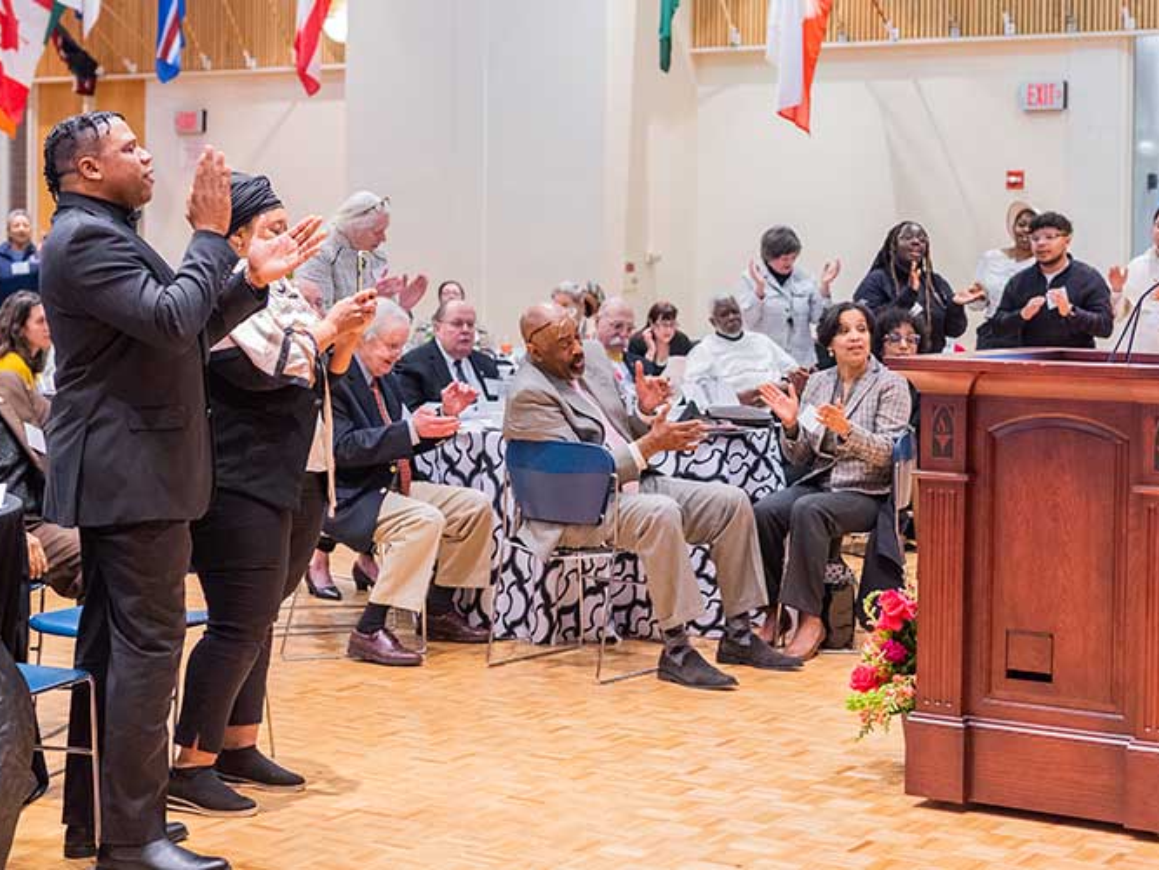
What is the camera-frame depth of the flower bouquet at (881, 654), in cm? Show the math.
Edges: (887, 589), (877, 732)
Actual size across the line of sight ~ 35.4 cm
Size in pixels = sqrt((887 - 877)**2 + (732 - 589)**2) = 143 px
Focal length ~ 1980 px
Depth = focal length * actual size / size in pixels = 1980 * 35.4 / 143 = 490.2 cm
